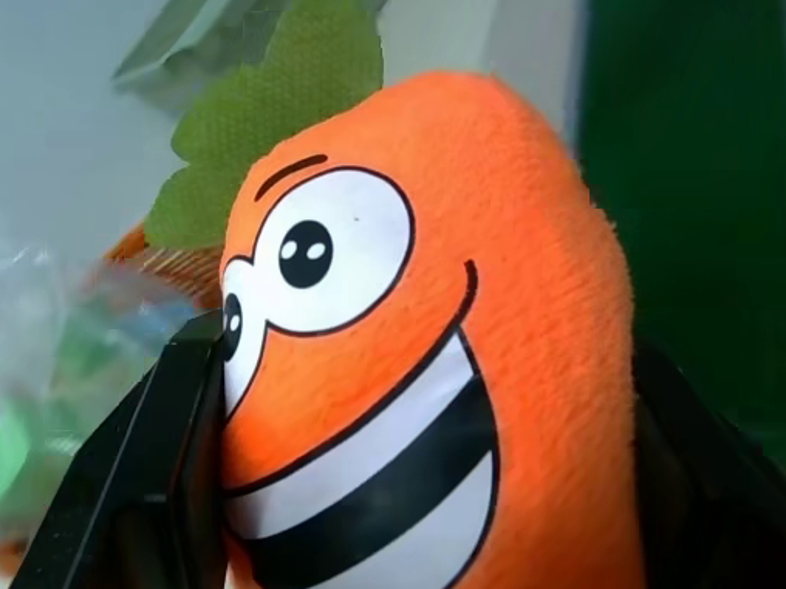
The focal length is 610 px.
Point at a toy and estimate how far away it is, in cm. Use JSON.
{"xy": [429, 461], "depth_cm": 6.5}
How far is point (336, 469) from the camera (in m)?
0.07
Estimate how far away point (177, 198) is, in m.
0.12
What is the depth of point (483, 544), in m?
0.06
